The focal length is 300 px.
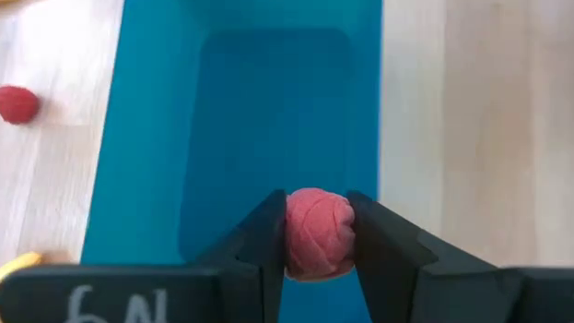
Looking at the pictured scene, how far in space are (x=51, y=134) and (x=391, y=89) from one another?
24.7cm

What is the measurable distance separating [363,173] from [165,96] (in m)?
0.129

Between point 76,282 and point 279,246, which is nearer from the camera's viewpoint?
point 76,282

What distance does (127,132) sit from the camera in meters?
0.150

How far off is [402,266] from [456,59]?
17.4 centimetres

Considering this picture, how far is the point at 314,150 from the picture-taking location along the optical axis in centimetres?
19.3

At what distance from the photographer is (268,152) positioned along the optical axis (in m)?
0.196

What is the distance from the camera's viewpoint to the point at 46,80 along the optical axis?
9.00 inches

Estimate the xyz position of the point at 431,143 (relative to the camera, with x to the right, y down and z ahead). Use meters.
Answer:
(0.089, -0.011, 0.186)

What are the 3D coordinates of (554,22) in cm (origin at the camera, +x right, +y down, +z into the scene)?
(16.5, -8.6, 18.7)

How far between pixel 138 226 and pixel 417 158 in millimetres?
166

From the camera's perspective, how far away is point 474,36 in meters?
0.192

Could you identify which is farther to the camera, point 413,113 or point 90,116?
point 90,116

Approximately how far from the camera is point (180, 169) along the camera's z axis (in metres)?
0.195

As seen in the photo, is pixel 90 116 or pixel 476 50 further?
pixel 90 116

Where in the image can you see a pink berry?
(318, 232)

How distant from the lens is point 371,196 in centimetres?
18.4

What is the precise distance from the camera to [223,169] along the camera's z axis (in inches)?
7.82
